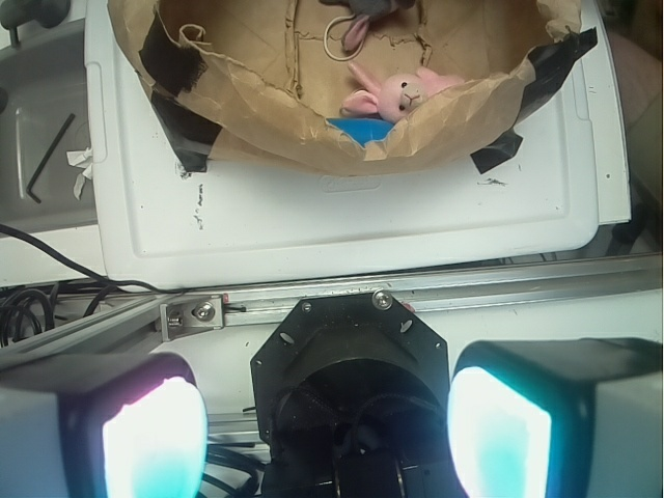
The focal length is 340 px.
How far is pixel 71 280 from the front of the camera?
1.022 ft

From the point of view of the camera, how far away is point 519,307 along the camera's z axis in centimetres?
27.5

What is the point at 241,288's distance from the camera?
28.6 cm

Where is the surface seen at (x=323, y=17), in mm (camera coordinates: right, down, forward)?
(6, -187, 260)

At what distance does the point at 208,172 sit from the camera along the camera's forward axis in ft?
0.940

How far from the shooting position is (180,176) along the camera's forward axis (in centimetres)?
28.8

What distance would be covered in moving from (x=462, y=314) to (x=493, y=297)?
0.095ft

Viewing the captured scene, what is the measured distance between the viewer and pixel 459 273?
0.905 feet

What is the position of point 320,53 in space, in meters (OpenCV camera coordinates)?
(0.004, -0.157, 0.262)

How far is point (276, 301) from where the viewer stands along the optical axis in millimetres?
285

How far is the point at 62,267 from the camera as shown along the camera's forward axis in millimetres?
313
